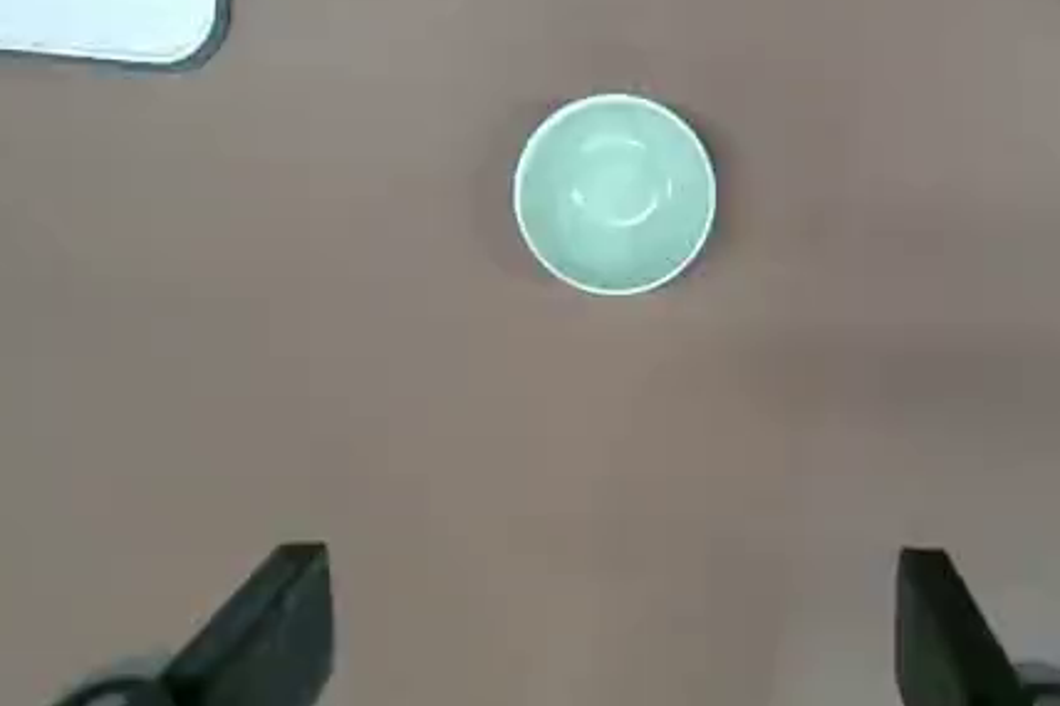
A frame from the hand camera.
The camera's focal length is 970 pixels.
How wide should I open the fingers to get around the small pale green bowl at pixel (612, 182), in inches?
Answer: 4.9 in
